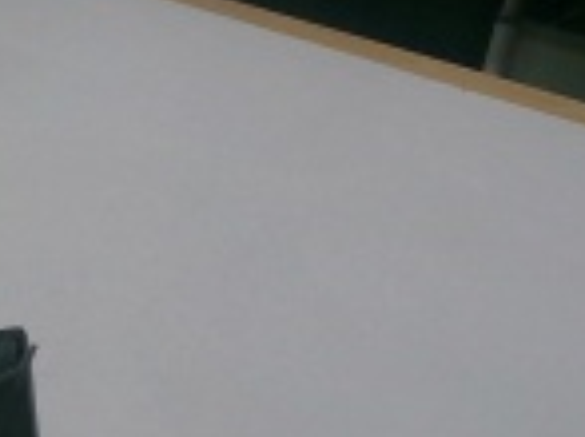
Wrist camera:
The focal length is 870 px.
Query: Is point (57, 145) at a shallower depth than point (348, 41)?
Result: Yes
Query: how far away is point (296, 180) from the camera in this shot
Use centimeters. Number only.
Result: 32.1
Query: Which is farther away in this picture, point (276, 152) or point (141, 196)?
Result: point (276, 152)
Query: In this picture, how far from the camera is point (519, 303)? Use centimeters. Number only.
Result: 26.8
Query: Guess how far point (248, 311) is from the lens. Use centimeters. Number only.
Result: 24.3
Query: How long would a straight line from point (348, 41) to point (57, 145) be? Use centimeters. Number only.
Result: 25.8
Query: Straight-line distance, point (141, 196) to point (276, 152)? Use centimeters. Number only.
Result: 6.7
